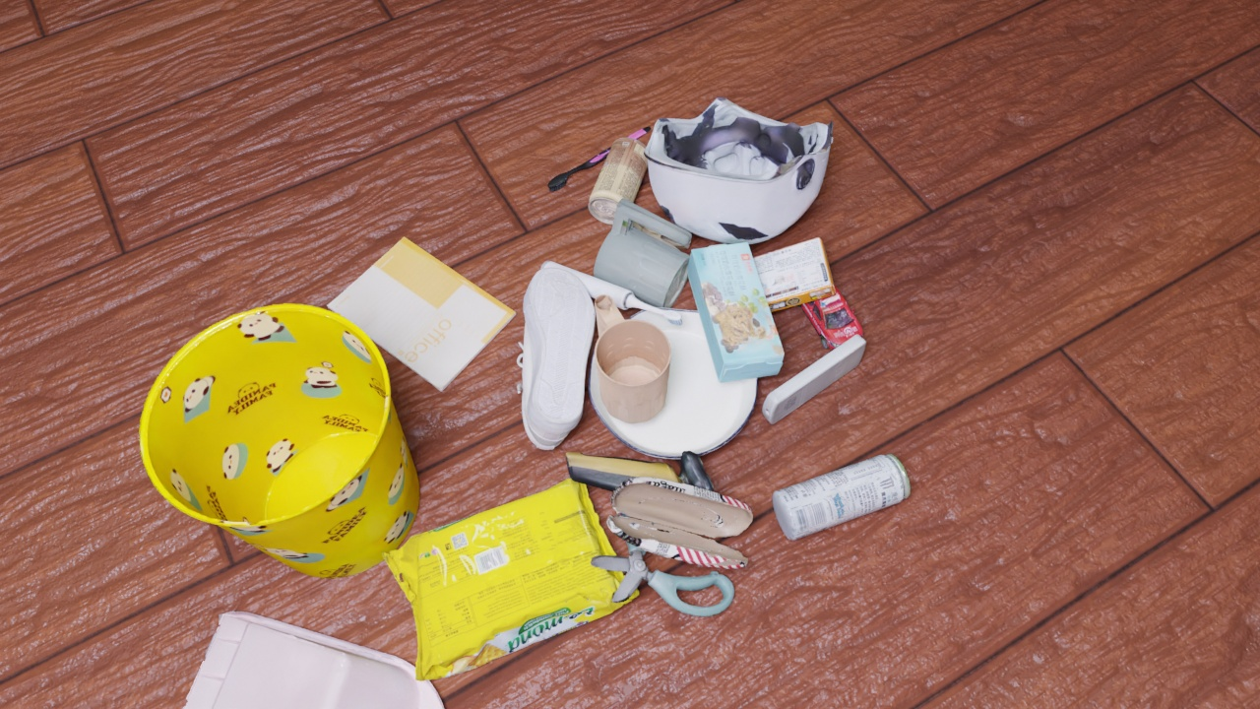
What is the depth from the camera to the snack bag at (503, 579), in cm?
98.2
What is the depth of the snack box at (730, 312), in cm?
109.6
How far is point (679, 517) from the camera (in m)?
0.928
